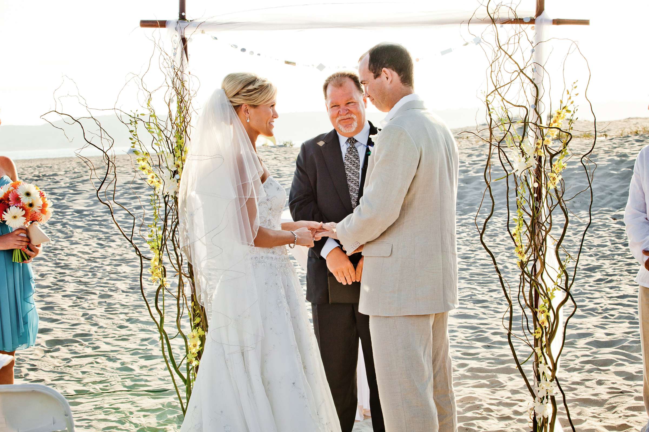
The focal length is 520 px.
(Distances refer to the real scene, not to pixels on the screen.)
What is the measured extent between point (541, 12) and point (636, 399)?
261 centimetres

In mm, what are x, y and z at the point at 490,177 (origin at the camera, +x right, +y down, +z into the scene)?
(781, -180, 2451)

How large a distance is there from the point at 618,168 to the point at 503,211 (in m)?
3.29

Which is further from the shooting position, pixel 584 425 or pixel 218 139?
pixel 584 425

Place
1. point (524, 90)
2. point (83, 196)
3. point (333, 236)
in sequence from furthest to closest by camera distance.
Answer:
1. point (83, 196)
2. point (333, 236)
3. point (524, 90)

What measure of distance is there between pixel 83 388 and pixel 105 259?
20.1ft

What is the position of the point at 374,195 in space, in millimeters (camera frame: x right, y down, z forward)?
(215, -87, 2240)

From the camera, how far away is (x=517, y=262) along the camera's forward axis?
8.03 feet

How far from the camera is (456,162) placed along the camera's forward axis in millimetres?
2473

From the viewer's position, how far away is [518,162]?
2.41 m

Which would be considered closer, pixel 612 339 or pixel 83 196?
pixel 612 339

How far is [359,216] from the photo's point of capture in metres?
2.29

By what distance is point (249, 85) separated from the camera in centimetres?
250

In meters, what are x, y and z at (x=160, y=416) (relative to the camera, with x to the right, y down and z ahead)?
(-1.11, 1.36, 3.53)

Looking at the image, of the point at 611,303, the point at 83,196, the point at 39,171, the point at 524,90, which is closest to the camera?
the point at 524,90

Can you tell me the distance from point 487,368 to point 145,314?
14.4 ft

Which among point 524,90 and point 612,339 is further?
point 612,339

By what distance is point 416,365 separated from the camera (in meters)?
2.24

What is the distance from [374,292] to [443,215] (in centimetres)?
46

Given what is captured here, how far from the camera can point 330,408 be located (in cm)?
258

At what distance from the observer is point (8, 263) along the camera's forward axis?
3.47 metres

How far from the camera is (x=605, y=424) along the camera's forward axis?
10.2 ft

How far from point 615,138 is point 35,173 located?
18969mm
